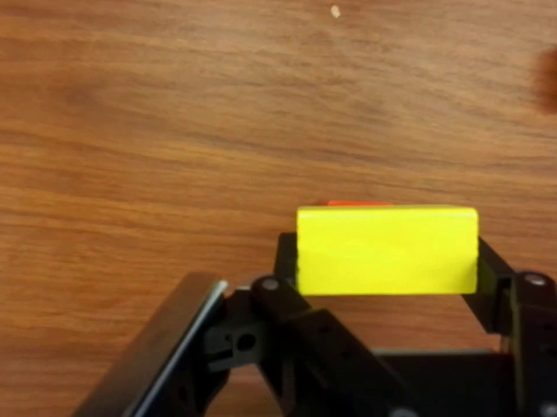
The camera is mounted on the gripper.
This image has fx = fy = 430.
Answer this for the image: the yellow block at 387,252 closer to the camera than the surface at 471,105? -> Yes.
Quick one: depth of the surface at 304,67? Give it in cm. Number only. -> 20.7
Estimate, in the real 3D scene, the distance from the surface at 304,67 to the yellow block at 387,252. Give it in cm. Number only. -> 11.0
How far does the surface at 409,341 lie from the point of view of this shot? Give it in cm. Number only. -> 21.4
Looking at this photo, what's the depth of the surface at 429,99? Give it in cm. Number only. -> 20.8
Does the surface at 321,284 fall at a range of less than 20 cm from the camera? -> Yes.
